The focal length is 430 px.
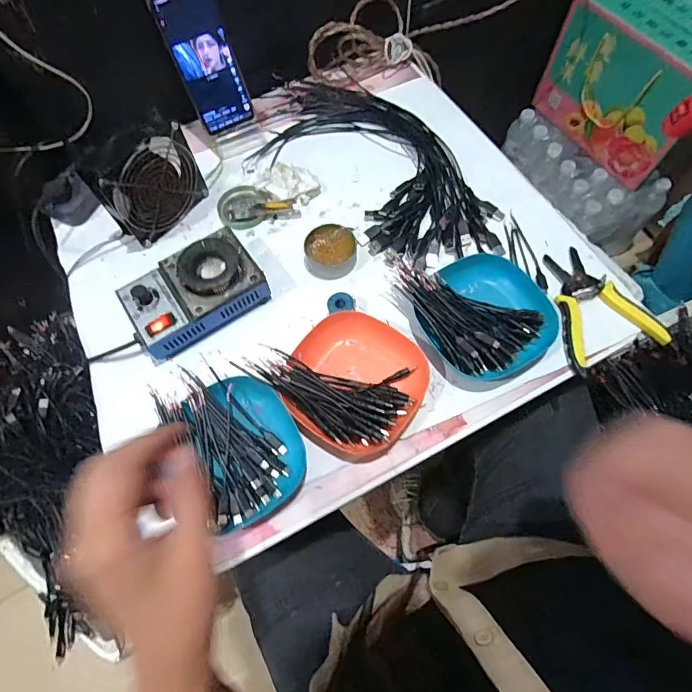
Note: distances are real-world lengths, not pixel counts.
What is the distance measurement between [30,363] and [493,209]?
2.500 feet

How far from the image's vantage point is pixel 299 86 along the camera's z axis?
0.66m

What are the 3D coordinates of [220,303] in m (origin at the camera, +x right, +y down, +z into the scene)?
(-0.139, -0.048, 0.476)

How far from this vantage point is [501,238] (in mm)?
540

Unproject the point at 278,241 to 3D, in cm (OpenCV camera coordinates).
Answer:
(-8.8, -13.6, 55.7)

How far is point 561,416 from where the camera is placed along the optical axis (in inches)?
21.03

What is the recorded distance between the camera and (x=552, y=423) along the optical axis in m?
0.53

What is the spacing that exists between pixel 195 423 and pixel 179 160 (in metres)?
0.33

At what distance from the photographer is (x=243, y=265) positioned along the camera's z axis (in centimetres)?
48.5

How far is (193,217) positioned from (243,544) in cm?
40.9

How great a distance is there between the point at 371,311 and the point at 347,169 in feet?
0.73

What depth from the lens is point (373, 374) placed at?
0.47 meters

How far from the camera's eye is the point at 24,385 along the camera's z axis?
2.264 feet

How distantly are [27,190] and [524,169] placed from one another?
3.260ft

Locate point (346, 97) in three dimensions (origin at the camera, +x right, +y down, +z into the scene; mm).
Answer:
(1, -378, 651)

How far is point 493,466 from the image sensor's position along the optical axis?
56.1cm

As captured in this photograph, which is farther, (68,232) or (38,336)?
(38,336)

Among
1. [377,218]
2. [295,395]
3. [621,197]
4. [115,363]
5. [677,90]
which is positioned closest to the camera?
[295,395]

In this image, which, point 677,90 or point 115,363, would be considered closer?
point 115,363

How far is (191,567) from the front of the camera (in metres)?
0.23

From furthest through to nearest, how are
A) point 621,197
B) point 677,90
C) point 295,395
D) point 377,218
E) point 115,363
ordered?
1. point 621,197
2. point 677,90
3. point 377,218
4. point 115,363
5. point 295,395

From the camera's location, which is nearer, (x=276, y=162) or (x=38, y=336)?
(x=276, y=162)

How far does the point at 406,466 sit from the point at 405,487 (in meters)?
0.42
